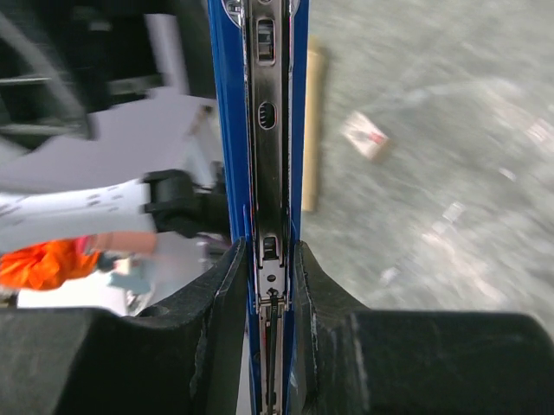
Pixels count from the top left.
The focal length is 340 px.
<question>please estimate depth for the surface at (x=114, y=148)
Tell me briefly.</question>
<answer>Estimated at 72.5 cm.</answer>
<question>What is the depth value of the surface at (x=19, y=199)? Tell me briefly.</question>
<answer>About 43.2 cm from the camera.</answer>
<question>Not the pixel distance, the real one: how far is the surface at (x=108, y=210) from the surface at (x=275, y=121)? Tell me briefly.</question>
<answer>~40.3 cm</answer>
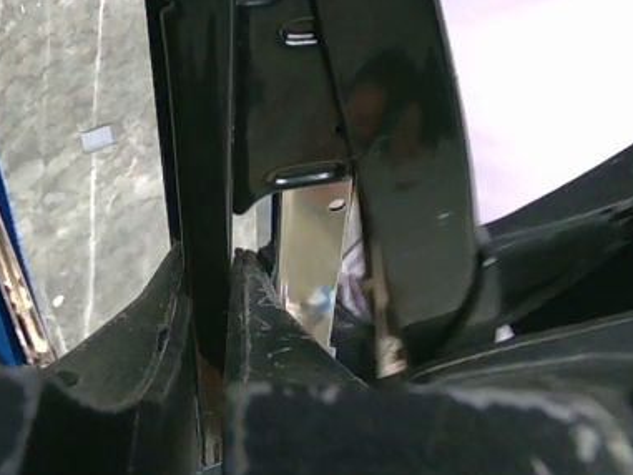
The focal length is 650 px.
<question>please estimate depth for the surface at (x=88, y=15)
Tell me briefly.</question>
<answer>Estimated at 37.2 cm.</answer>
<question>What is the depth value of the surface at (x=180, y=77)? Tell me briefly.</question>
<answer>About 7.7 cm from the camera.</answer>
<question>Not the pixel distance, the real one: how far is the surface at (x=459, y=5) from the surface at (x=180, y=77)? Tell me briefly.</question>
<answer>~73.5 cm</answer>
